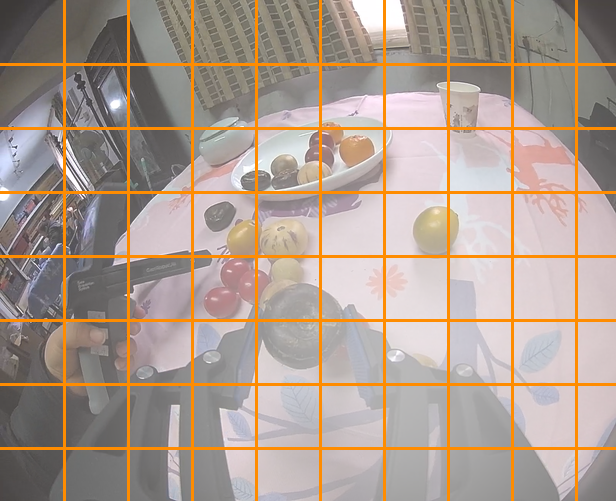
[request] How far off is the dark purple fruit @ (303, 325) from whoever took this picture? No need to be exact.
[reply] about 10 cm
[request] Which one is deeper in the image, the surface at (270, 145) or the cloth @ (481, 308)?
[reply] the surface at (270, 145)
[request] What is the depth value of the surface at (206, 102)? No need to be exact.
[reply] about 102 cm
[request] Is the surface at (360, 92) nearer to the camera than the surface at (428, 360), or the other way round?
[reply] the surface at (428, 360)
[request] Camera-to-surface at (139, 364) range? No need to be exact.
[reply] about 20 cm
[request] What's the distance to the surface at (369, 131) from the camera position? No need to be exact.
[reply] about 34 cm
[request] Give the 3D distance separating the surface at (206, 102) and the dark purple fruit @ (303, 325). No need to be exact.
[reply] about 136 cm
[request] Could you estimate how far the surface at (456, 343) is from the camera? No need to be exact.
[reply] about 13 cm
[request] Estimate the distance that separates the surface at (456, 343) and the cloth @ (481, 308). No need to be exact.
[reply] about 3 cm
